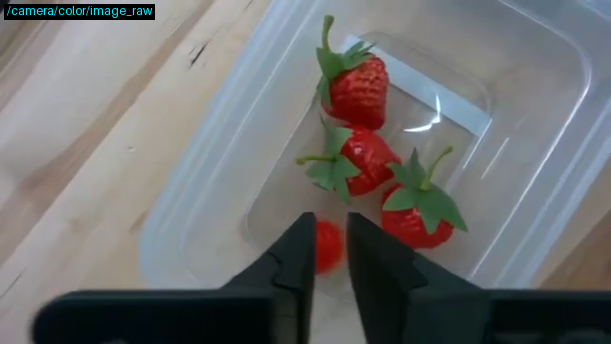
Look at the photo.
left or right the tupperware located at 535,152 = right
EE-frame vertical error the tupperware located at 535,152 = 1.4 cm up
